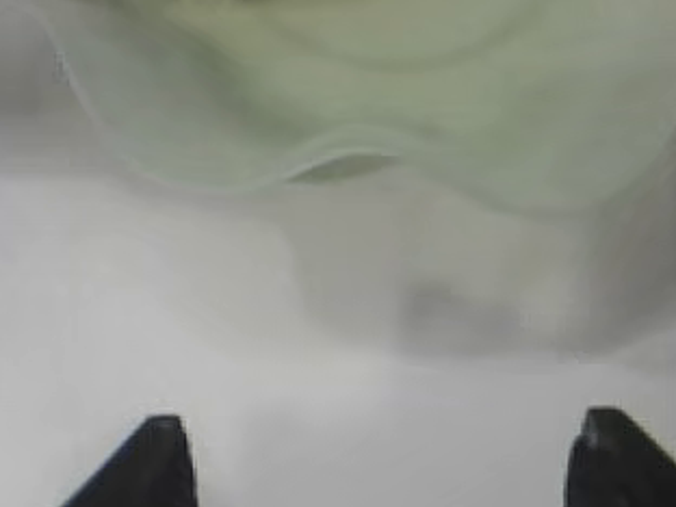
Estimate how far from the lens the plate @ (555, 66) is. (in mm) about 260 mm
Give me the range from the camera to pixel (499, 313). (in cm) about 23.6 cm
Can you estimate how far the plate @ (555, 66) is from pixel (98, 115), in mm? about 118 mm
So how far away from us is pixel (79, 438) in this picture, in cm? about 22.6 cm
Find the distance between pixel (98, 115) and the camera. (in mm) about 196 mm
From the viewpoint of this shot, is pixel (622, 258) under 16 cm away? no
